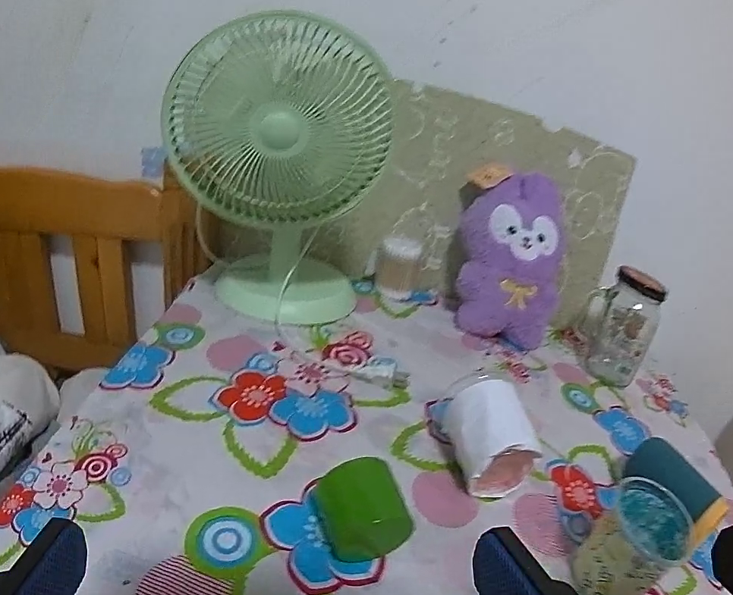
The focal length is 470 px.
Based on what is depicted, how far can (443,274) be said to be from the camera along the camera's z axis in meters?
0.662

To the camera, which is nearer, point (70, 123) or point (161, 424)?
point (161, 424)

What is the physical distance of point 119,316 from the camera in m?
0.672

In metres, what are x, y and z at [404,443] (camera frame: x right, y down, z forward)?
(0.033, 0.117, 0.368)

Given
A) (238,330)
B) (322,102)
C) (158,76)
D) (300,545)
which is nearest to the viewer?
(300,545)

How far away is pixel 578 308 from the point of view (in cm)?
66.5

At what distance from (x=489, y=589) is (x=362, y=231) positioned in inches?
22.56

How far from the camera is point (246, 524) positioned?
10.37 inches

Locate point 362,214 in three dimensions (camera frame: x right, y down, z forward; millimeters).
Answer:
(-3, -114, 634)

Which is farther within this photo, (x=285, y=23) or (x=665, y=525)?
(x=285, y=23)

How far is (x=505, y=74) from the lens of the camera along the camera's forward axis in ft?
1.801

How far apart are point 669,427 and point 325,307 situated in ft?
1.518

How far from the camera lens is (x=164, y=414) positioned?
13.34 inches

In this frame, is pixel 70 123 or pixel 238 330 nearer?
pixel 238 330

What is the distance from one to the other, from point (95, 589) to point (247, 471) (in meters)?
0.138

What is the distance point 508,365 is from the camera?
1.728 ft

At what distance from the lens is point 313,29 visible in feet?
1.200

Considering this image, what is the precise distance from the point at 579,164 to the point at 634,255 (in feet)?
0.534

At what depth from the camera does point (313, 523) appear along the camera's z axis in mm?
277

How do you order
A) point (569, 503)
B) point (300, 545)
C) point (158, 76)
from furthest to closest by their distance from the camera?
point (158, 76) → point (569, 503) → point (300, 545)

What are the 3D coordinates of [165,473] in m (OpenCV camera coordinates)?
(-0.138, 0.120, 0.285)

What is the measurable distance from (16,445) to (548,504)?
21.85 inches

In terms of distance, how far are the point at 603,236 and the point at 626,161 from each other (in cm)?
11.9
